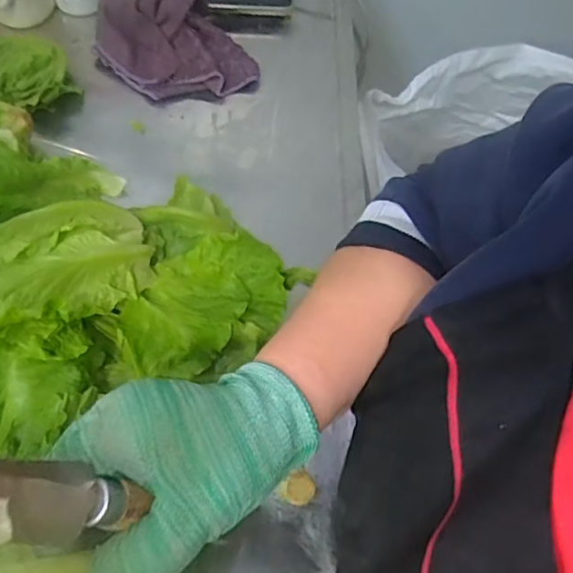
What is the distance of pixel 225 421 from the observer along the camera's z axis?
0.251 meters

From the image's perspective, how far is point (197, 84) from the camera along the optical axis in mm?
631

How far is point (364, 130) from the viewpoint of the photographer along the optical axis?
25.79 inches

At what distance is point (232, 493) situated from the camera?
0.244 metres

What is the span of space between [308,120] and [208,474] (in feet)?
1.590

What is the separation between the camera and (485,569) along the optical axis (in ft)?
0.724

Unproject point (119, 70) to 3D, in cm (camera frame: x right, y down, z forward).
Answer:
(-19.1, -24.6, 62.9)

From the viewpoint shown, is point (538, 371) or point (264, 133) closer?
point (538, 371)

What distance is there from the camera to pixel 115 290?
457 millimetres

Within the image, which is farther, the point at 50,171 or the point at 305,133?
the point at 305,133

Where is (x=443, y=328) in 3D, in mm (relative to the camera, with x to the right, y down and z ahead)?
(69, 18, 261)

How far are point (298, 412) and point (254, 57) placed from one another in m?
0.504

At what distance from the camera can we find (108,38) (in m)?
0.629

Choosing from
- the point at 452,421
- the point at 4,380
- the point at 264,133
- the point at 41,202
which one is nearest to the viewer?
the point at 452,421

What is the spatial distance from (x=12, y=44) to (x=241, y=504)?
54.5 cm

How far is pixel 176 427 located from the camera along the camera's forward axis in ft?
0.794

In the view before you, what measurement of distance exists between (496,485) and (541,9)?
0.862 metres

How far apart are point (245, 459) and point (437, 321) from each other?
103mm

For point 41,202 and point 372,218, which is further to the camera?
point 41,202

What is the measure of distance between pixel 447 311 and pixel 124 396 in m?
0.144

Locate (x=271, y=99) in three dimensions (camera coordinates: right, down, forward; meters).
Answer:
(-0.018, -0.214, 0.641)

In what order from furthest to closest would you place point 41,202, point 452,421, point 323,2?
point 323,2 > point 41,202 > point 452,421

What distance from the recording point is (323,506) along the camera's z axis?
1.532 feet
